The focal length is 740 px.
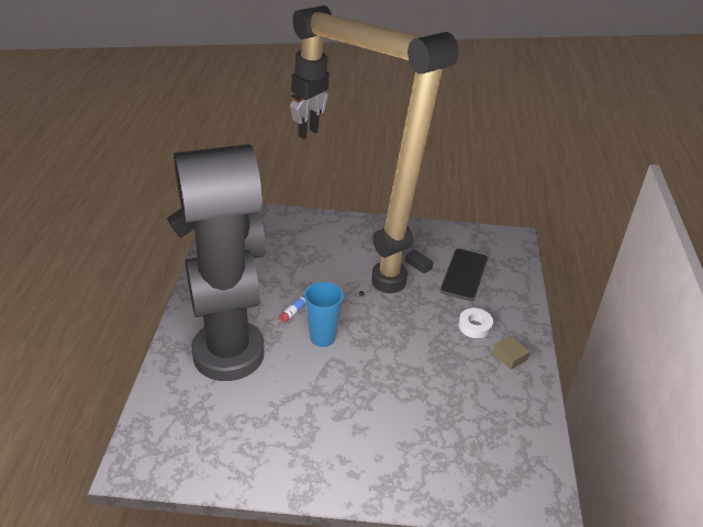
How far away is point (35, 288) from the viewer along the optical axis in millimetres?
2383

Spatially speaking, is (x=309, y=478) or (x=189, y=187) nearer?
(x=189, y=187)

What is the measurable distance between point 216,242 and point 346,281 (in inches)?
18.64

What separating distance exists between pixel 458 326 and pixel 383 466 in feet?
1.179

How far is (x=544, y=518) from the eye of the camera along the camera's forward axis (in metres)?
1.126

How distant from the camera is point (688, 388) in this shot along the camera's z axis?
1277 millimetres

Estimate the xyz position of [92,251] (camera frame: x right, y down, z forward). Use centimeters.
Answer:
(-87.5, -3.9, 253.2)

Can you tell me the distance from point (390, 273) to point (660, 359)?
1.808 ft

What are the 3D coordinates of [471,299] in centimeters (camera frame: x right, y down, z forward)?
(24.4, 7.3, 149.4)

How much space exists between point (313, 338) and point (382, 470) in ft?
0.978

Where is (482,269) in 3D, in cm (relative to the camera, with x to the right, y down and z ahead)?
(27.9, 1.3, 156.4)

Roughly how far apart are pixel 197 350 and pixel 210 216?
0.362 m

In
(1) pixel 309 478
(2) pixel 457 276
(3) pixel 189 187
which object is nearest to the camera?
(3) pixel 189 187

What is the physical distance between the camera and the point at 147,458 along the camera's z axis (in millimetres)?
1184

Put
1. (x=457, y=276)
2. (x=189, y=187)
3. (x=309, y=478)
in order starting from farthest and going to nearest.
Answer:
(x=457, y=276) → (x=309, y=478) → (x=189, y=187)

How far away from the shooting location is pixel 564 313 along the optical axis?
7.856 feet

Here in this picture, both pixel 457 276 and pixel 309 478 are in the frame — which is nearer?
pixel 309 478

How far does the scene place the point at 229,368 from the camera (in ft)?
4.234

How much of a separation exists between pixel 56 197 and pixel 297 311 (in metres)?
1.680

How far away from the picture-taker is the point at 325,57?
148.3 centimetres

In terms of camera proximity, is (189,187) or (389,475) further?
(389,475)

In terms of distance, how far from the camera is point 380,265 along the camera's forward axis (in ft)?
4.907

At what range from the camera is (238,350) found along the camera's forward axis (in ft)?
4.291
